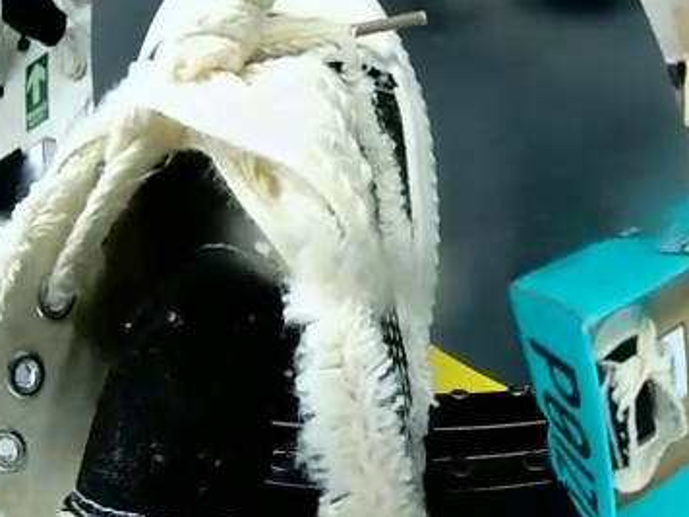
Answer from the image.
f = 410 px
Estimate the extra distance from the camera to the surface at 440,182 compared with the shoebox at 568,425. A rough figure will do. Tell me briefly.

About 7 centimetres.

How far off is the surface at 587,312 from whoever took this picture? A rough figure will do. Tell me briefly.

23 centimetres or so.

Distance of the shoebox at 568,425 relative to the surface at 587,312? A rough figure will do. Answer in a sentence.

I'd say 14 centimetres.

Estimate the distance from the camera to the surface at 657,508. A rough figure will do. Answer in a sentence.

I'd say 36 centimetres.

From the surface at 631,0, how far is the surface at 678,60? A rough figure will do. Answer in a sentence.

I'd say 100 centimetres.

